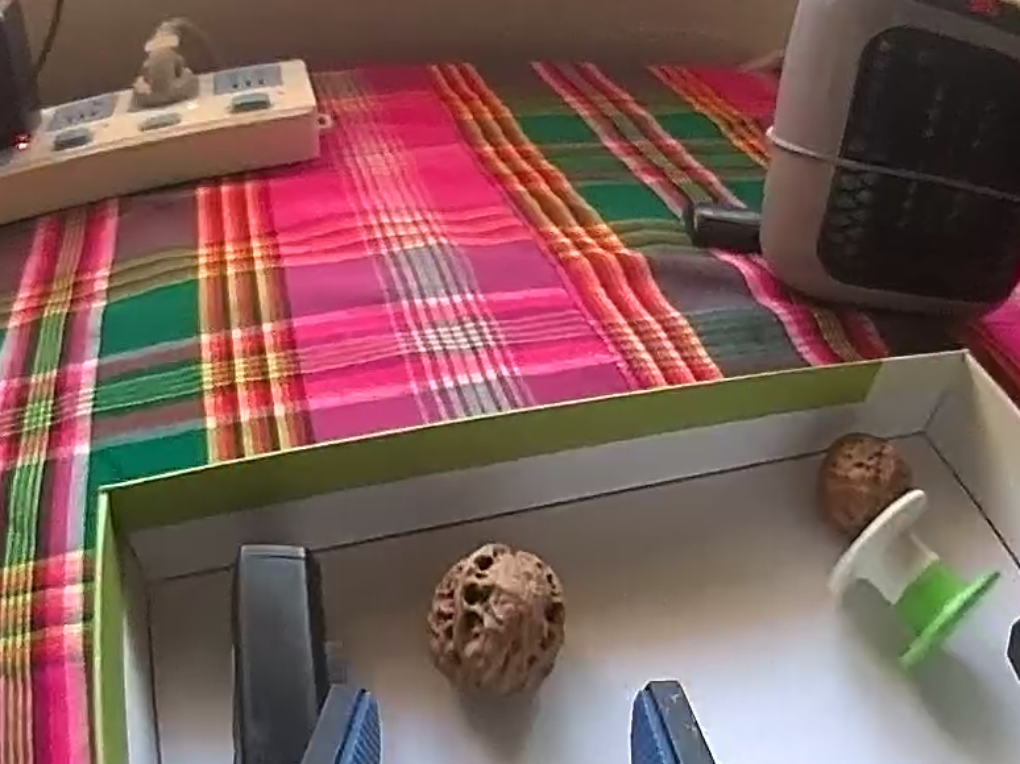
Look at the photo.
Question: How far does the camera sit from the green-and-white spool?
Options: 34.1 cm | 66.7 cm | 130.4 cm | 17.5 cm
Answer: 17.5 cm

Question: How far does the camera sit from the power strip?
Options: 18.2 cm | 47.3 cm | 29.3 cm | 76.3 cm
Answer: 29.3 cm

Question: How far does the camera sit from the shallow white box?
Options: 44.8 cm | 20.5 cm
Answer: 20.5 cm

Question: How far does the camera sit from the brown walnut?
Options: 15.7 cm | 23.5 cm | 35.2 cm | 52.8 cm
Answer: 15.7 cm

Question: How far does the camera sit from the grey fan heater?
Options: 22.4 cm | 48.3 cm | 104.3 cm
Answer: 22.4 cm

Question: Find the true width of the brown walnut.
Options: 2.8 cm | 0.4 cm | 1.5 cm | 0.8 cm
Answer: 2.8 cm

